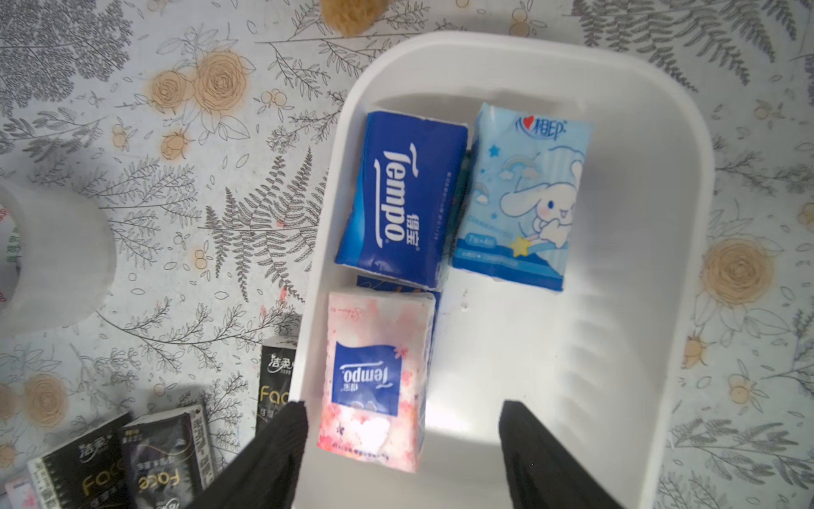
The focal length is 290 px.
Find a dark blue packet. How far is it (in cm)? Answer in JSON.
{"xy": [403, 198], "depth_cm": 13.1}
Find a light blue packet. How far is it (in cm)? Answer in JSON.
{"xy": [524, 194], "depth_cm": 12.6}
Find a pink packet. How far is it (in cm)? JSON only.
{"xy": [374, 378], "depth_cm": 13.1}
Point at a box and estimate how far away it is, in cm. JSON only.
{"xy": [572, 352], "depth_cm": 18.2}
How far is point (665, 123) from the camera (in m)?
0.123
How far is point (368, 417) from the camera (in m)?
0.131
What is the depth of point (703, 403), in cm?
17.8
